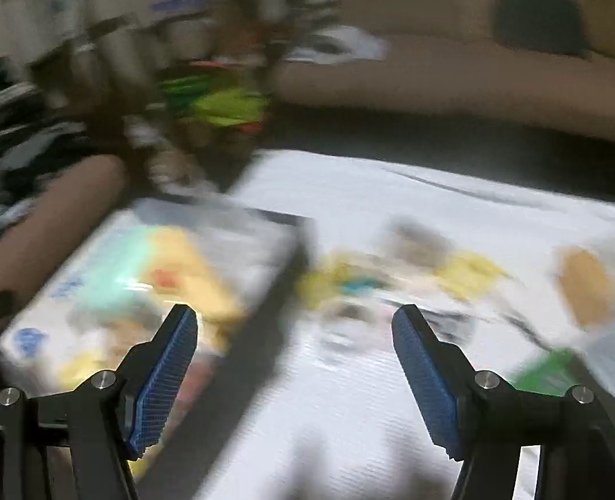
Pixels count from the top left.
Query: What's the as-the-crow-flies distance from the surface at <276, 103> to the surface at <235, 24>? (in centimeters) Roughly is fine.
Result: 78 cm
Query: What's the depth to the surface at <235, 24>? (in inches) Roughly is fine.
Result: 60 in
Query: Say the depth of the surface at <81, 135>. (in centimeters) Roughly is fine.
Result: 85 cm
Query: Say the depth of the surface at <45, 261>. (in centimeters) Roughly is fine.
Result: 69 cm
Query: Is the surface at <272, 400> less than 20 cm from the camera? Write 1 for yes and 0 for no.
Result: 0
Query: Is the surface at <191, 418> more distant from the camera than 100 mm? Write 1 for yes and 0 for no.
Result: 1
